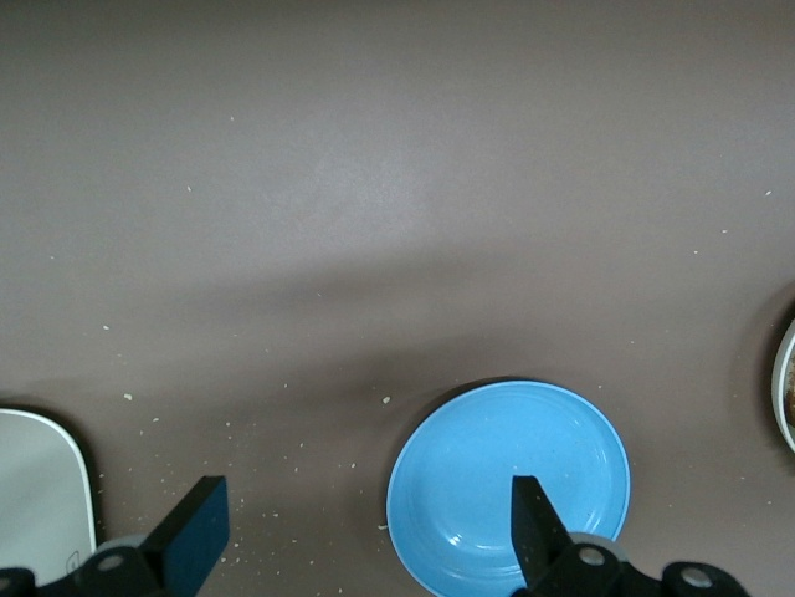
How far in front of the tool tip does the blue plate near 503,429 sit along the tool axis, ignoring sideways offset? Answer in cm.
22.1

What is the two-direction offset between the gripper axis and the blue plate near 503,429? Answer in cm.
9.3 to the right; 6.0 down

